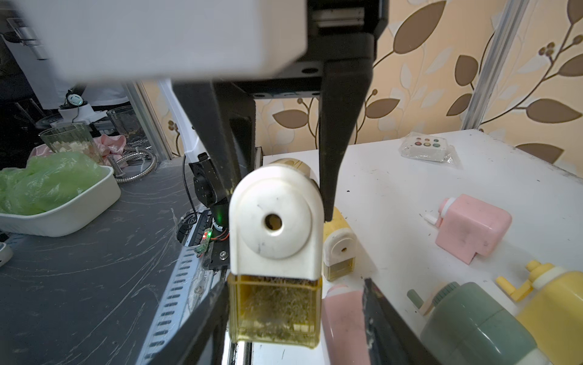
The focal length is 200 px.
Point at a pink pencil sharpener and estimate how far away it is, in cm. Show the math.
Location: (472, 223)
Edge pixels: (448, 251), (481, 200)
Size in the image = sqrt((481 - 448)**2 + (251 - 200)**2) = 61 px
True size ~ 8.7 cm
Depth = focal length * true size / size in the image = 200 * 8.7 / 61 = 28.5 cm
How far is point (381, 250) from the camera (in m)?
0.340
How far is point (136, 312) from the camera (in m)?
0.289
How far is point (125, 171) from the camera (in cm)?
61.8
